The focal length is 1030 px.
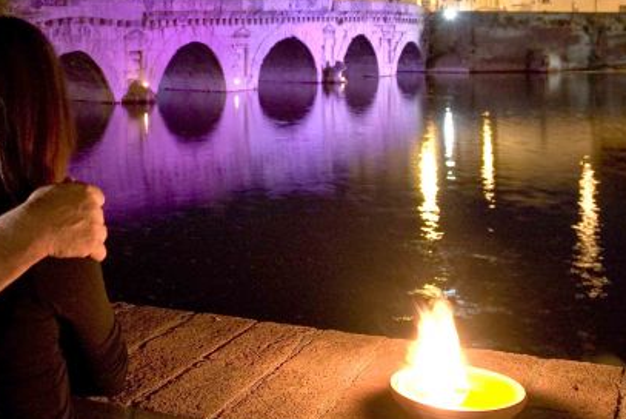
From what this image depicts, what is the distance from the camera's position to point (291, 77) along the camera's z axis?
216ft

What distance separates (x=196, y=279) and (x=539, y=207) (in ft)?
33.4

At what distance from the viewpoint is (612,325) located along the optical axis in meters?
16.9

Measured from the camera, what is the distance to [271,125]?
136ft

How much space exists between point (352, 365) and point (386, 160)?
2968 cm

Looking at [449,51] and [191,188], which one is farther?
[449,51]

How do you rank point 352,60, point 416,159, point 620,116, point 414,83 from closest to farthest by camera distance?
point 416,159 < point 620,116 < point 414,83 < point 352,60

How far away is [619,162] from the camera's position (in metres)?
32.0

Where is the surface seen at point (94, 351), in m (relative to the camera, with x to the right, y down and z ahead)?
(-0.42, 0.27, 1.95)

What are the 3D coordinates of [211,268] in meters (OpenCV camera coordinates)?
(-1.93, 1.12, 19.55)

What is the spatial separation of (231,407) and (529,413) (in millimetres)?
639

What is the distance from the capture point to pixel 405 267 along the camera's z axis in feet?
65.7

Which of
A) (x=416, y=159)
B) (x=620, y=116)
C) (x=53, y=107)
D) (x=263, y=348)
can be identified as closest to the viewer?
(x=53, y=107)

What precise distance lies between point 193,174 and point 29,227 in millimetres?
27840

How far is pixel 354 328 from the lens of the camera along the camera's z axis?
625 inches

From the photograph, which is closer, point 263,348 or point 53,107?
point 53,107

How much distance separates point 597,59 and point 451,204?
1985 inches

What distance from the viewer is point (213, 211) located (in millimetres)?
24526

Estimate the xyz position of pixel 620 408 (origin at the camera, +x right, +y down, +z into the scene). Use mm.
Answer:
(653, 427, 2370)

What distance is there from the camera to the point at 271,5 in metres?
53.7

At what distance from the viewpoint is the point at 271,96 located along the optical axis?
5510 cm

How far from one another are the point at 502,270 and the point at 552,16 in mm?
55151

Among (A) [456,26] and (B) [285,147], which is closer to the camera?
(B) [285,147]
